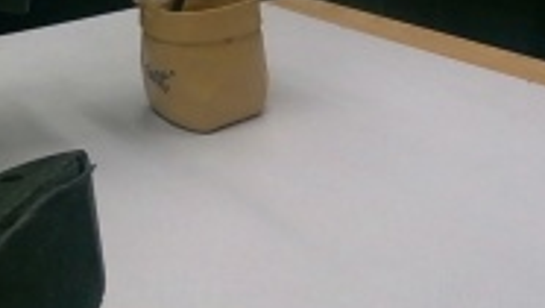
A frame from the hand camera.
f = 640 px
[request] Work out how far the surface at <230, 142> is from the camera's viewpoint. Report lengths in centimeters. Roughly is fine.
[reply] 39cm.
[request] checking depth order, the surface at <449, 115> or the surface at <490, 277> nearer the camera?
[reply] The surface at <490, 277>.
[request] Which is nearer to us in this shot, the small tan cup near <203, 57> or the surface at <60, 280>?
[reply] The surface at <60, 280>.
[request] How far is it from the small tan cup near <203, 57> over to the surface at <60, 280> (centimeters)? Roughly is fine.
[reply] 31cm.
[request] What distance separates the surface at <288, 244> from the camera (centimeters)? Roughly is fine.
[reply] 29cm.
